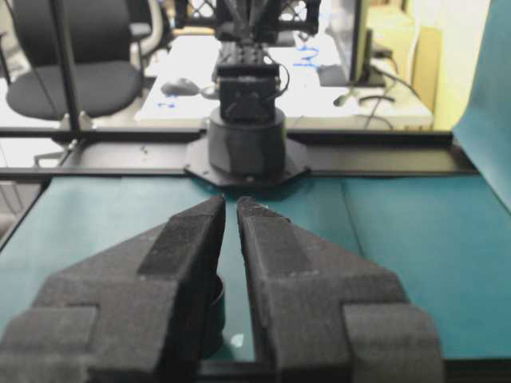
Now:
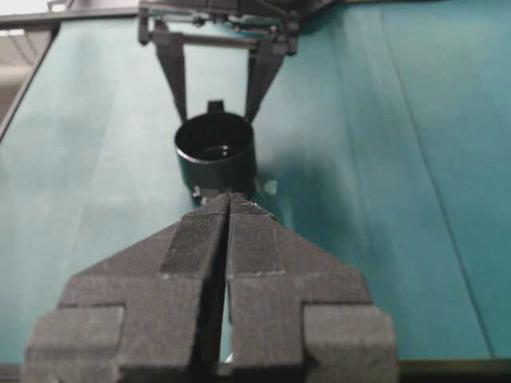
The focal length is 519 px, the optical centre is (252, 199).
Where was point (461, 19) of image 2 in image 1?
[411, 194]
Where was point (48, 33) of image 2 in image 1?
[38, 186]
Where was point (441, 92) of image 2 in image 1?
[395, 254]
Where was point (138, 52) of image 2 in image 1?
[121, 206]
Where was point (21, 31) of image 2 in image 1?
[13, 182]
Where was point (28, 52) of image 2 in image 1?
[17, 201]
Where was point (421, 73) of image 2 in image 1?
[377, 237]
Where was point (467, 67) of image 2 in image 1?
[418, 234]
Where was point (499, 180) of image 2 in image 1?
[451, 336]
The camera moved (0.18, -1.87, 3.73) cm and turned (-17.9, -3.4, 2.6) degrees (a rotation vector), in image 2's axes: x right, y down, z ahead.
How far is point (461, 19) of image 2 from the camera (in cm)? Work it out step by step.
Match in image 1: (411, 194)
Lens distortion: small
With the camera's turn undone = (411, 194) rotated by (17.9, 3.4, -2.6) degrees = (451, 15)
Parallax in x = 451 − 461 = -10 px
Pixels from centre = 451 − 252 = 199 px
Depth = (focal length × move right − pixels from centre × move ahead) ÷ parallax = (519 × 0.18 − 199 × 3.73) ÷ (-10) = (93.42 − 742.27) ÷ (-10) = -648.85 ÷ (-10) = 64.9 cm
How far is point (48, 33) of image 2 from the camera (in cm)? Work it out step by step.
Match in image 1: (38, 186)
Lens distortion: small
With the camera's turn undone = (38, 186) rotated by (17.9, 3.4, -2.6) degrees = (59, 29)
Parallax in x = 59 − 48 = 11 px
Pixels from centre = 59 − 252 = -193 px
Depth = (focal length × move right − pixels from centre × move ahead) ÷ parallax = (519 × 0.18 − (-193) × 3.73) ÷ 11 = (93.42 − (-719.89)) ÷ 11 = 813.31 ÷ 11 = 73.9 cm
